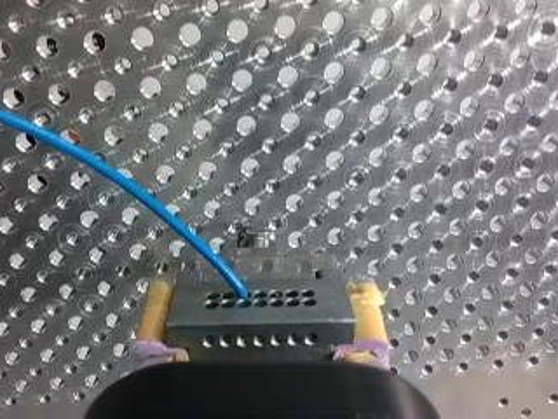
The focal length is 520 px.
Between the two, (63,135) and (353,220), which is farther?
(353,220)

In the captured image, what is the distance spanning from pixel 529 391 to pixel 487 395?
0.024 m

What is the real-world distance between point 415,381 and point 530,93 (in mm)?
165

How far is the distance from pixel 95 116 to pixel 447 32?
15.5cm

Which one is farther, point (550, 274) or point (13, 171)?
point (550, 274)

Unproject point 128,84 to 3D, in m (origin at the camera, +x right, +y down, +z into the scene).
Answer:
(-0.065, -0.054, 0.226)

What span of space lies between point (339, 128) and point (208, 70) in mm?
63

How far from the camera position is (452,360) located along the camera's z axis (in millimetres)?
298

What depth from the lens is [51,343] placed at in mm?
278

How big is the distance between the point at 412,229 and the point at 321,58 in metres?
0.095

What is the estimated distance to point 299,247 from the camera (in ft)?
0.867

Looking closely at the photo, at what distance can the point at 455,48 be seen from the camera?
22.9 cm

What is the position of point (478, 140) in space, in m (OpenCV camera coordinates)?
(0.091, -0.031, 0.246)

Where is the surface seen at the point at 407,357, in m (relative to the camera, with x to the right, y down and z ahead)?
(0.071, 0.082, 0.294)

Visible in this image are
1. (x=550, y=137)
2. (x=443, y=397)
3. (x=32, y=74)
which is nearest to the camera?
(x=32, y=74)

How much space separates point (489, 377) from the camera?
11.98 inches

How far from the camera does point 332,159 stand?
0.805 feet

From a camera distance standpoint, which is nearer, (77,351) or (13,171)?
(13,171)

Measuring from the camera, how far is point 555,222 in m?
0.266

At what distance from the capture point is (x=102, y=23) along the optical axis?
8.48 inches

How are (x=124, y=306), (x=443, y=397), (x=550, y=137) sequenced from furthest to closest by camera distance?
(x=443, y=397) > (x=124, y=306) > (x=550, y=137)

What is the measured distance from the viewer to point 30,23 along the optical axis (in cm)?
21.3

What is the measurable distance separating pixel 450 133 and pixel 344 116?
0.050 meters
